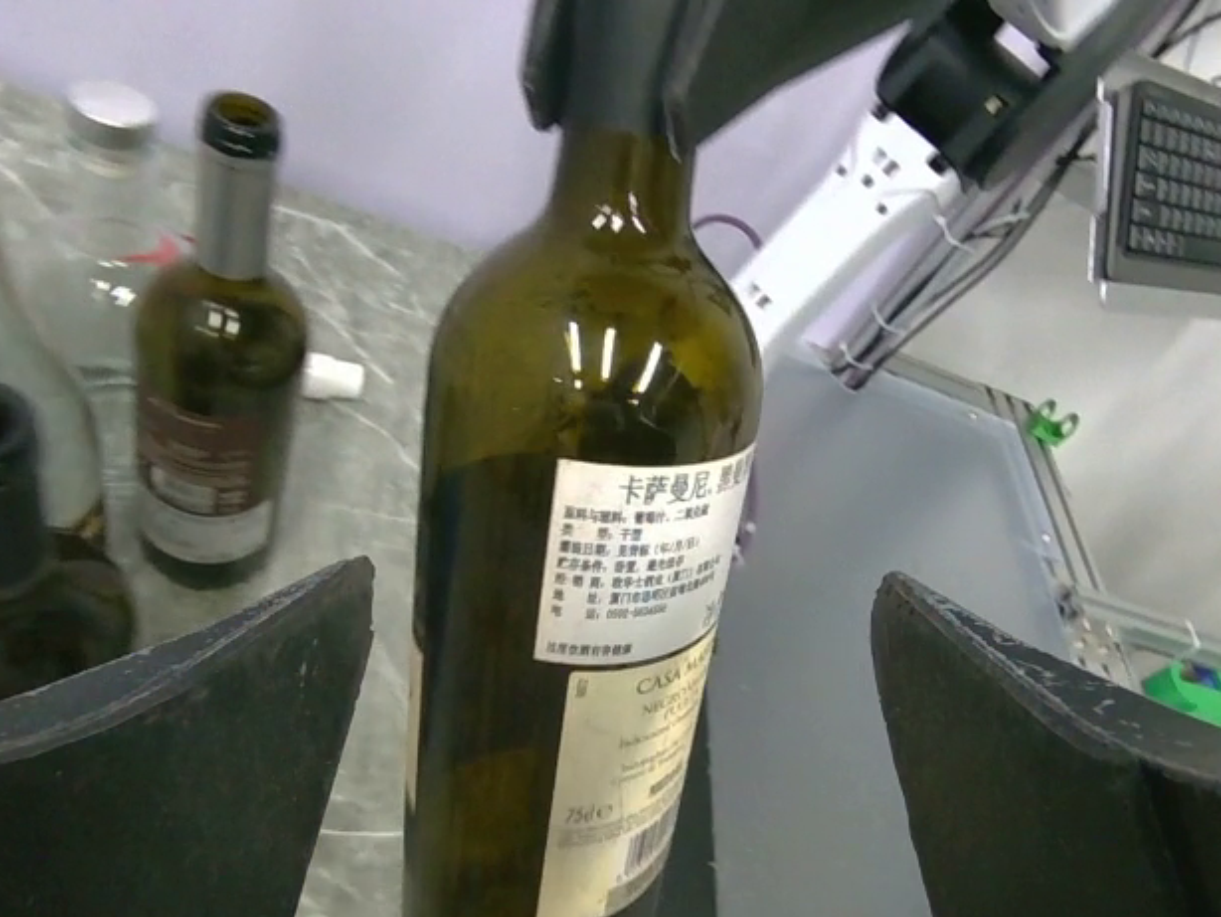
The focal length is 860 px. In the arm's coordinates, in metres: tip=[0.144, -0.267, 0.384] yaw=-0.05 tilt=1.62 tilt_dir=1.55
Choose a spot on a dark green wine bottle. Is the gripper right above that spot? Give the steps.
Dark green wine bottle: pixel (2, 611)
Where the gripper would land: (545, 695)
Error right in the picture ~ -0.138 m
Error up in the picture ~ 0.048 m
Picture right, in the arm's axes = (cos(yaw), sin(yaw)) = (cos(-0.05), sin(-0.05)) = (0.999, -0.050)
Picture up, in the arm's axes = (-sin(yaw), cos(yaw)) = (0.050, 0.999)
Move = error right * picture right + error up * picture up = -0.138 * (0.999, -0.050) + 0.048 * (0.050, 0.999) = (-0.135, 0.055) m
Target = tip + move = (0.144, -0.267) + (-0.135, 0.055) = (0.009, -0.212) m
Distance to move = sqrt((-0.135)**2 + 0.055**2) = 0.146 m
Lined up (within 0.02 m)? 0.146 >= 0.02, so no
